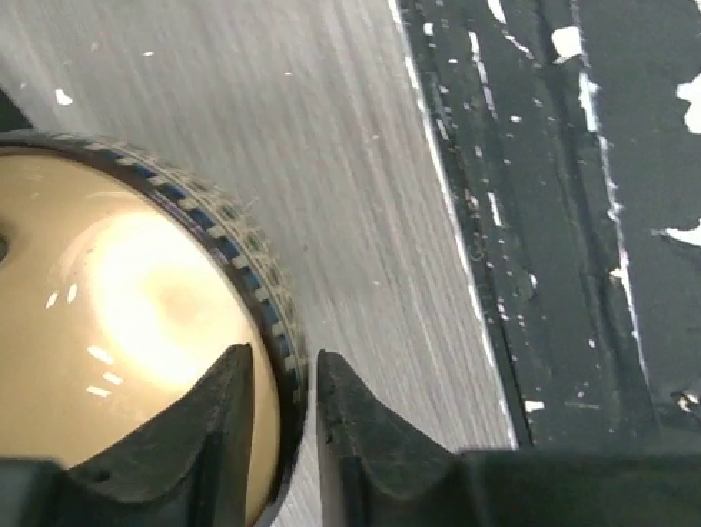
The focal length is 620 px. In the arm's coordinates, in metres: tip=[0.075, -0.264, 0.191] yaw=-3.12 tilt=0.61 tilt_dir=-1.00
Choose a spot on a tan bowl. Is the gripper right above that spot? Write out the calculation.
Tan bowl: pixel (36, 367)
Spot straight below the gripper: (409, 195)
Offset right in the picture: about -0.077 m
Offset up in the picture: about -0.019 m
Picture right, in the arm's axes = (cos(yaw), sin(yaw)) = (cos(-3.12), sin(-3.12)) = (-1.000, -0.022)
Picture up, in the arm's axes = (-sin(yaw), cos(yaw)) = (0.022, -1.000)
Move = offset right * picture right + offset up * picture up = -0.077 * (-1.000, -0.022) + (-0.019) * (0.022, -1.000) = (0.077, 0.021) m
Target = tip + move = (0.075, -0.264) + (0.077, 0.021) = (0.152, -0.243) m
Distance to move = sqrt(0.077^2 + 0.021^2) = 0.080 m
Lined up (within 0.02 m)? 0.080 >= 0.02, so no
